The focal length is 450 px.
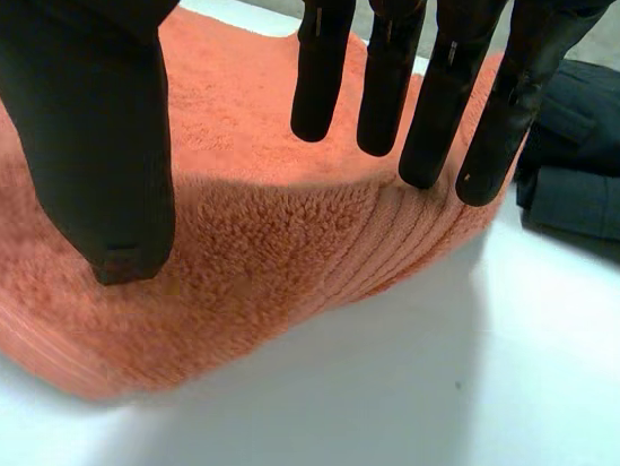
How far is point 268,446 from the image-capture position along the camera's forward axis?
0.11 m

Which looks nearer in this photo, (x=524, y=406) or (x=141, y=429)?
(x=141, y=429)

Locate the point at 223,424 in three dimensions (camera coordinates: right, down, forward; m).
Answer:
(-0.022, 0.048, 0.111)

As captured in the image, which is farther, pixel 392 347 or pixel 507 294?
pixel 507 294

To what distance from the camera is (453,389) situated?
0.14m

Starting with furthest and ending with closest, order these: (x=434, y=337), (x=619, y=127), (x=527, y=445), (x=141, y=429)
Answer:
1. (x=619, y=127)
2. (x=434, y=337)
3. (x=527, y=445)
4. (x=141, y=429)

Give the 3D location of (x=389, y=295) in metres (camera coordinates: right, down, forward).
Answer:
(0.029, 0.023, 0.163)

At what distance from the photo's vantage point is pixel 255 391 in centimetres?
12.1

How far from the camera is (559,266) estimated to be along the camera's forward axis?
205 millimetres

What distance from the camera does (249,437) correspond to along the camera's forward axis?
110 millimetres

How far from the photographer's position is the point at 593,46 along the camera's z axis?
1.835 feet

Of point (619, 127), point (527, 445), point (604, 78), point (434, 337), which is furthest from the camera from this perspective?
point (604, 78)

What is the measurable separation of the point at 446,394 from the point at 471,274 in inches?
2.61

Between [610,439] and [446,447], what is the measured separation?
60 mm

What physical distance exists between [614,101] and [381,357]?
8.12 inches

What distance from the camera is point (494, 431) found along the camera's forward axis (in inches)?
5.06

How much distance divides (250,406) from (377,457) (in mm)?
36

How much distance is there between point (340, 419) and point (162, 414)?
0.152ft

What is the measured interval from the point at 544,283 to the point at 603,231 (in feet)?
0.17

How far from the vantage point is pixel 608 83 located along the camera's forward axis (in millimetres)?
318

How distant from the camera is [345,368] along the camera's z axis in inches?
5.27

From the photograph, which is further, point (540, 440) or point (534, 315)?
point (534, 315)

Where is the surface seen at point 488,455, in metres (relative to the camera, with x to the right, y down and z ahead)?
(0.050, 0.062, 0.122)
